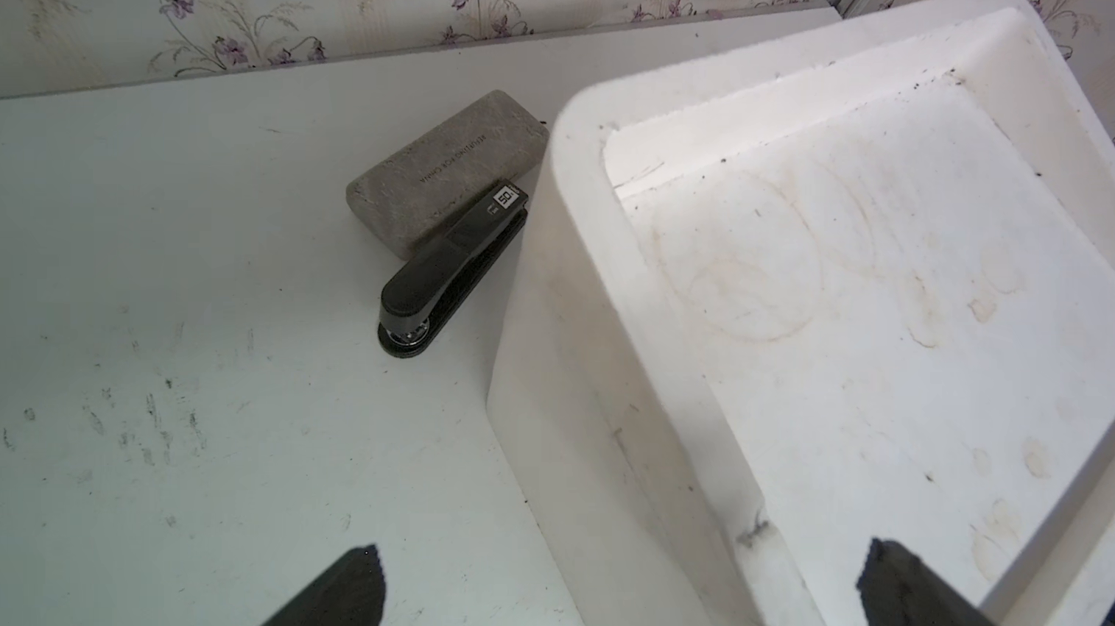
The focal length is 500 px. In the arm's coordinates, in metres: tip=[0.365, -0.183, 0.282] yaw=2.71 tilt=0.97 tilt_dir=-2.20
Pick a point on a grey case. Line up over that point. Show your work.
Grey case: at (440, 168)
Going straight down, the gripper lands at: (514, 564)
Error right in the image: about -0.086 m
Error up in the image: about 0.259 m
Image right, in the arm's axes = (cos(yaw), sin(yaw)) = (cos(2.71), sin(2.71)) = (-0.908, 0.418)
Image up, in the arm's axes = (-sin(yaw), cos(yaw)) = (-0.418, -0.908)
Move = error right * image right + error up * image up = -0.086 * (-0.908, 0.418) + 0.259 * (-0.418, -0.908) = (-0.030, -0.271) m
Goal = tip + move = (0.365, -0.183) + (-0.030, -0.271) = (0.335, -0.454) m
Length of the move = sqrt((-0.030)^2 + (-0.271)^2) = 0.273 m
Lined up before the move (within 0.02 m)? 0.273 >= 0.02, so no
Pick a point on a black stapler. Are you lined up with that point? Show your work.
Black stapler: at (448, 271)
Going straight down, the gripper lands at: (514, 564)
Error right in the image: about -0.066 m
Error up in the image: about 0.167 m
Image right, in the arm's axes = (cos(yaw), sin(yaw)) = (cos(2.71), sin(2.71)) = (-0.908, 0.418)
Image up, in the arm's axes = (-sin(yaw), cos(yaw)) = (-0.418, -0.908)
Move = error right * image right + error up * image up = -0.066 * (-0.908, 0.418) + 0.167 * (-0.418, -0.908) = (-0.010, -0.179) m
Goal = tip + move = (0.365, -0.183) + (-0.010, -0.179) = (0.355, -0.362) m
Length of the move = sqrt((-0.010)^2 + (-0.179)^2) = 0.179 m
Lined up (within 0.02 m)? 0.179 >= 0.02, so no
